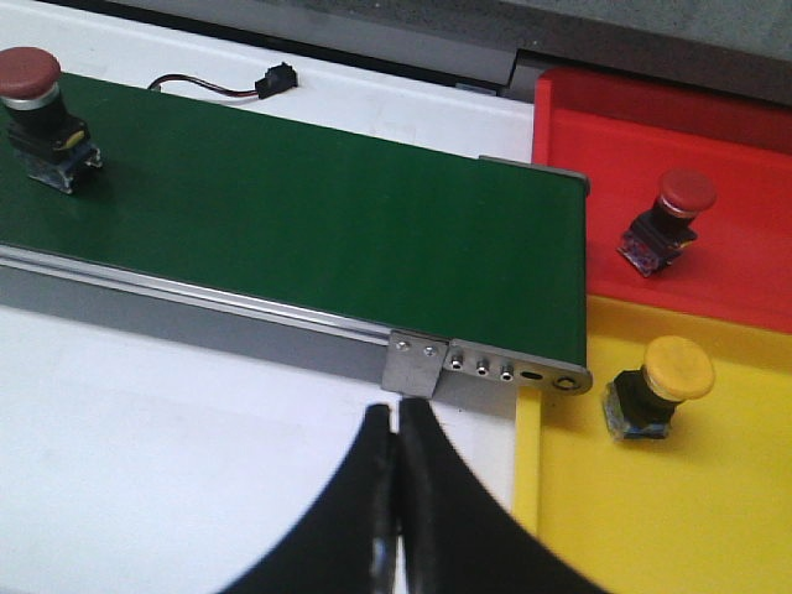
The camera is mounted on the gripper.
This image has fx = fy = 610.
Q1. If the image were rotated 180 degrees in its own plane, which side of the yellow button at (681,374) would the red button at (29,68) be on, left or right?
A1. Right

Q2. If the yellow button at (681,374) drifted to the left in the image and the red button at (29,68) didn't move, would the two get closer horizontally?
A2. Yes

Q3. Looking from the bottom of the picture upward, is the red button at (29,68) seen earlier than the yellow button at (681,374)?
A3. No

